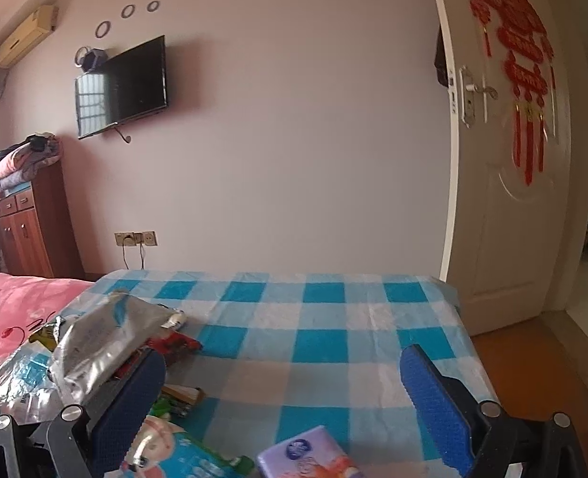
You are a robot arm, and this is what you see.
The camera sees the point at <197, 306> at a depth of 15 inches.
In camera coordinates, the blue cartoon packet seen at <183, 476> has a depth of 5 inches.
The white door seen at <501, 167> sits 34 inches from the camera.
